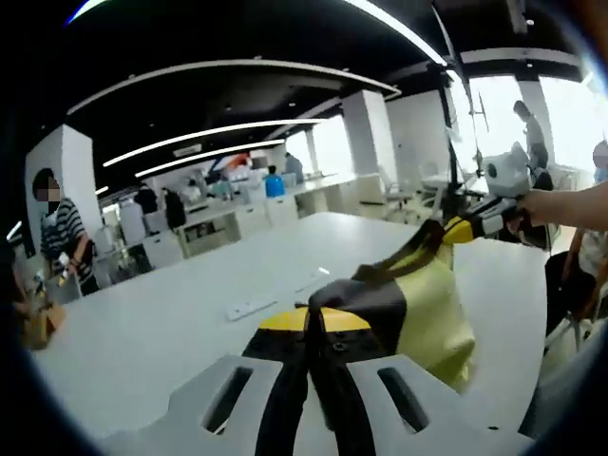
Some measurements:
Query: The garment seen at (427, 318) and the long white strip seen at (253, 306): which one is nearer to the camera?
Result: The garment.
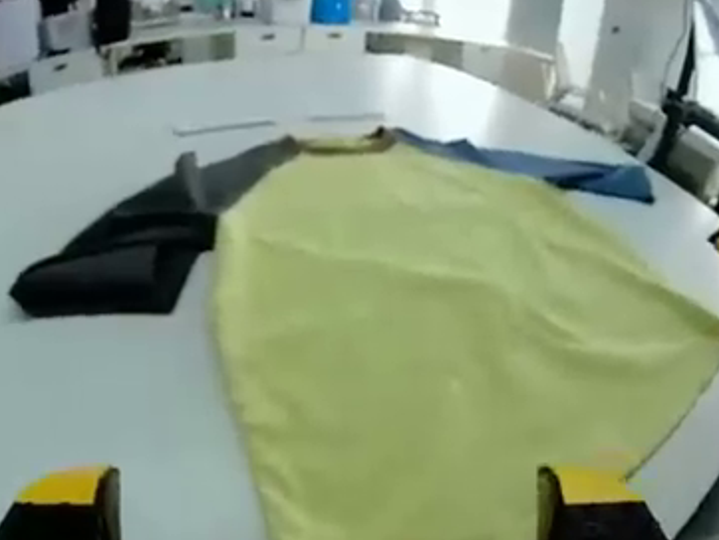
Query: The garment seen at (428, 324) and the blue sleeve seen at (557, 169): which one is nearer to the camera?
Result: The garment.
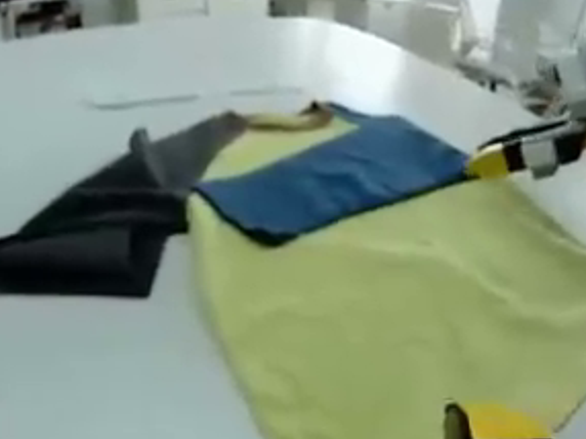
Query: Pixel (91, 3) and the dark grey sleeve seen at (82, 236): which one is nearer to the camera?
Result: The dark grey sleeve seen at (82, 236).
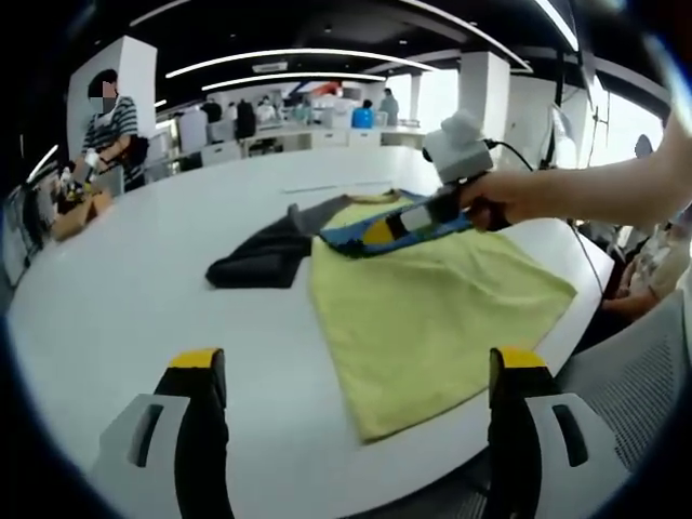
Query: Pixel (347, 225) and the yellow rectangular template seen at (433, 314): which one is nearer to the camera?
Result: The yellow rectangular template seen at (433, 314).
